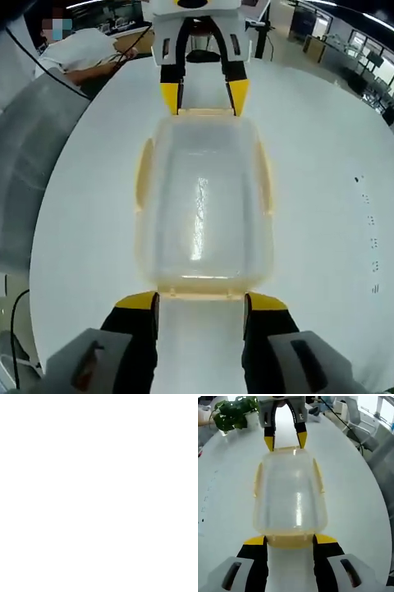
**Depth of the white table at (212, 496) from the viewer in meters? Answer in JSON.**
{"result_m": 0.228}

**camera distance: the point at (216, 540) less than the point at (259, 440)? Answer in JSON.**
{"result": true}

**What's the 3D distance the point at (228, 550) to the white table at (212, 496) in meters? Answer in JSON.**
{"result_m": 0.193}

